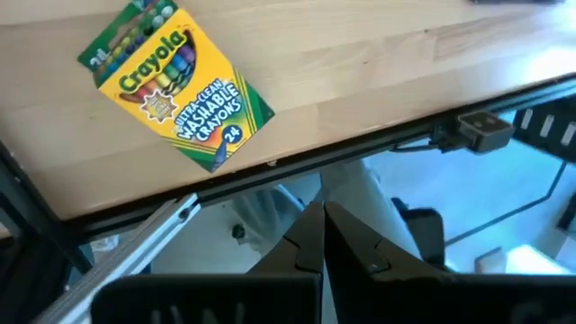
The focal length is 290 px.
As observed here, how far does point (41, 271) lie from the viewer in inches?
8.01

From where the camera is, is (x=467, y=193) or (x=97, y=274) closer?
(x=97, y=274)

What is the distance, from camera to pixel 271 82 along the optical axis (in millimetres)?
250

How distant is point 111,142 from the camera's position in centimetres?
22.6

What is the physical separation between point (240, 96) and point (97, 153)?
4.77 inches

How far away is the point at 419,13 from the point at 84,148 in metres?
0.311

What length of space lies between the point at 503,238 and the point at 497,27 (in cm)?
232.9

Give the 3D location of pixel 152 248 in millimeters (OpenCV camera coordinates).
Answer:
(-112, 68, 234)

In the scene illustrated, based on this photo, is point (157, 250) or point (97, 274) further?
point (157, 250)

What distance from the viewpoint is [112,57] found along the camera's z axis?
0.184 meters

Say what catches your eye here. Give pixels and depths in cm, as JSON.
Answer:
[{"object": "crayon box", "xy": [175, 85], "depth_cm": 19.6}]

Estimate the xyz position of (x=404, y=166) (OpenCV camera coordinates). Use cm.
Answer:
(51.9, 0.4, 132.4)

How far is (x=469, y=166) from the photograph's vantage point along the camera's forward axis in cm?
152.6

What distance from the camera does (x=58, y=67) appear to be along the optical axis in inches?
7.47

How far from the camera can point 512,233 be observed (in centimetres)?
212.8

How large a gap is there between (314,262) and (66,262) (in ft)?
0.826

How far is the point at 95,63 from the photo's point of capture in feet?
0.638
